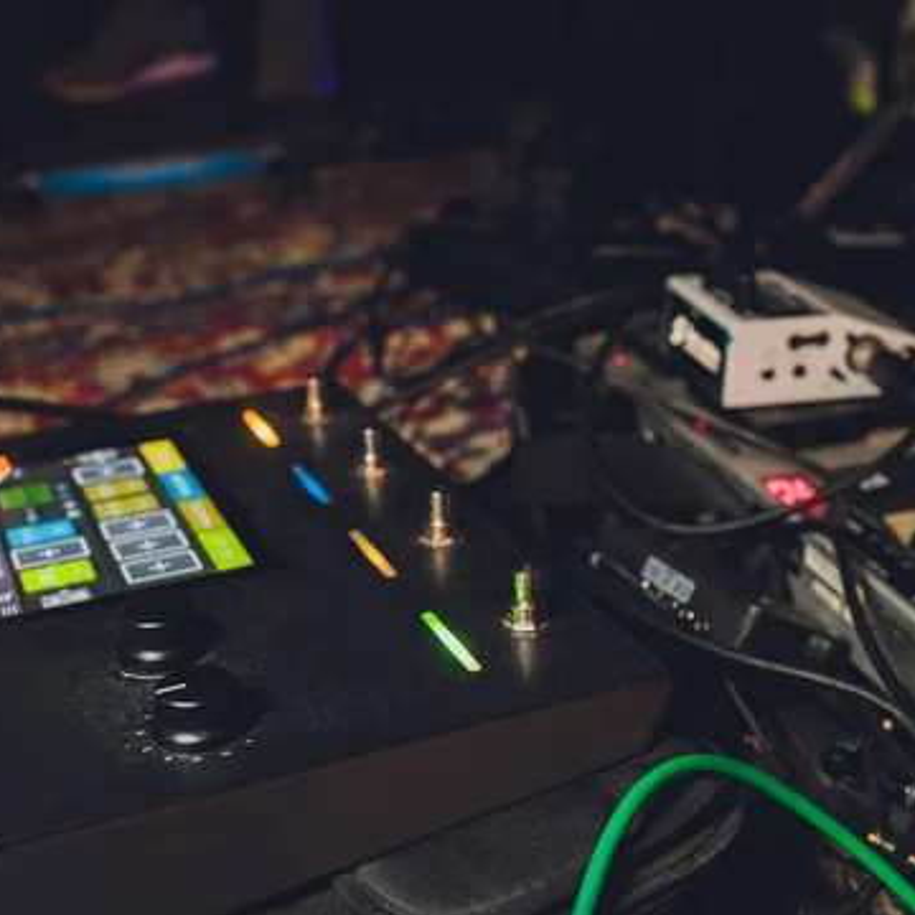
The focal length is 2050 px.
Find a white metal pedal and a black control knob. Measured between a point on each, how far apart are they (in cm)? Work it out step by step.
White metal pedal: pixel (786, 341), depth ≈ 81.2 cm
Black control knob: pixel (202, 710), depth ≈ 55.9 cm
Offset across the image ≈ 23.3 cm
Depth offset = 81.2 − 55.9 = 25.3 cm
Total distance = √(offset across the image² + depth offset²) = √(23.3² + 25.3²) = 34.4 cm
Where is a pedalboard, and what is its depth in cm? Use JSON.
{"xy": [227, 669], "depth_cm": 60.0}
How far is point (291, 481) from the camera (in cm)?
72.7
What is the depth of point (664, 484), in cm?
81.4
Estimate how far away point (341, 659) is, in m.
0.605
